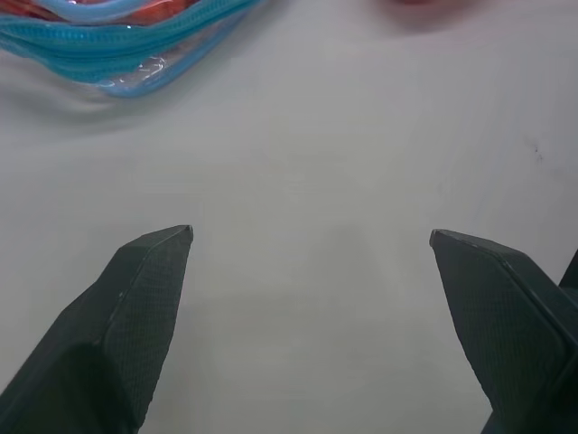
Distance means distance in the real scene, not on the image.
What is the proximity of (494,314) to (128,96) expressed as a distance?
158 millimetres

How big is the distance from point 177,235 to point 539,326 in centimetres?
7.8

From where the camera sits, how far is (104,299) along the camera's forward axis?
0.06 meters

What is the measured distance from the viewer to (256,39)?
18.0 cm

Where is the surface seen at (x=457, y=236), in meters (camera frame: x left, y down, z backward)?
(-0.042, 0.005, -0.089)

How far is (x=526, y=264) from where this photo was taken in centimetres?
7.0

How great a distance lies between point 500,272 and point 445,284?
2.2cm

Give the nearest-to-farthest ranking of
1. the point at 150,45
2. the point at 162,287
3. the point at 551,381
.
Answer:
the point at 551,381 → the point at 162,287 → the point at 150,45

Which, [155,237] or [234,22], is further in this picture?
[234,22]

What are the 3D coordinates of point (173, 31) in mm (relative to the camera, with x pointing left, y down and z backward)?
(50, -81, -153)

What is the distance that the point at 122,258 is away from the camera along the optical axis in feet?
0.23

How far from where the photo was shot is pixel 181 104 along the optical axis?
0.16 metres

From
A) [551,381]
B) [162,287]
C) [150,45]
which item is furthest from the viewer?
[150,45]

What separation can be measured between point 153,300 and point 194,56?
0.419 ft

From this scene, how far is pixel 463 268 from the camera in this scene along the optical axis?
82 mm

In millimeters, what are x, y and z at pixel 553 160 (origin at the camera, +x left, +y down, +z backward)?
(-119, -26, -159)

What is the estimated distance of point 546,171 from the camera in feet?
0.51

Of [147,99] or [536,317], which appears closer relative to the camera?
[536,317]

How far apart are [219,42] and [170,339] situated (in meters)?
0.15

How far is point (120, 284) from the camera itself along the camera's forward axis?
0.209 feet

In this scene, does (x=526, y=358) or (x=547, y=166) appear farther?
(x=547, y=166)

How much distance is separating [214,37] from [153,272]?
0.13 meters

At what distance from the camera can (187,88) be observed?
0.16 metres
